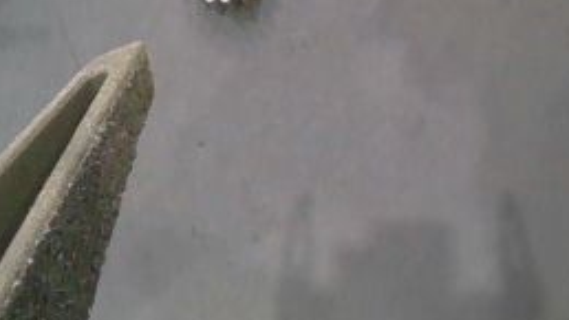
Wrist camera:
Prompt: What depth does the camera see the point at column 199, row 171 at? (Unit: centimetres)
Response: 39.2

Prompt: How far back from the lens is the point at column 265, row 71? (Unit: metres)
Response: 0.389

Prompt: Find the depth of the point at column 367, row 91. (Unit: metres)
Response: 0.380

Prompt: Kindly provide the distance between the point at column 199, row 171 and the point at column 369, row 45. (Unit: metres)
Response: 0.113

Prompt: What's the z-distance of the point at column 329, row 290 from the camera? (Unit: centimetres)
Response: 37.8

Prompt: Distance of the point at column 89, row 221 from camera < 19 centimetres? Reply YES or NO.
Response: YES

